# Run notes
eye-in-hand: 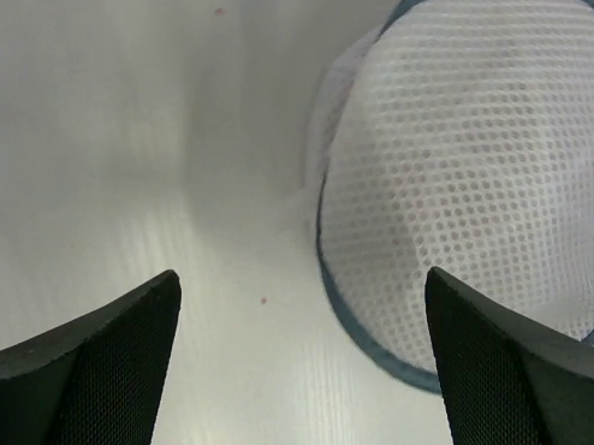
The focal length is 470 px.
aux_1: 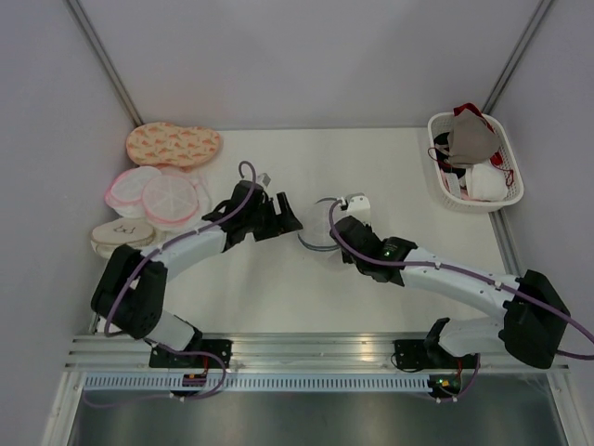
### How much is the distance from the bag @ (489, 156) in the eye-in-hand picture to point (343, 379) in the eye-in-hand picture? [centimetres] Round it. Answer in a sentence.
That's roughly 18 centimetres.

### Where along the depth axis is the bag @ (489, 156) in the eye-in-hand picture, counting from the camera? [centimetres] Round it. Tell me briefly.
Maybe 16 centimetres.

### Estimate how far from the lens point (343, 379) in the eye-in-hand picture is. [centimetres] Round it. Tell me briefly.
Close to 29 centimetres.

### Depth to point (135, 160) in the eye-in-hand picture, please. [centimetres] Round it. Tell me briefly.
Somewhere near 19 centimetres.

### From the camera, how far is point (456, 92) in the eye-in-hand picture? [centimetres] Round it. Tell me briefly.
Close to 16 centimetres.

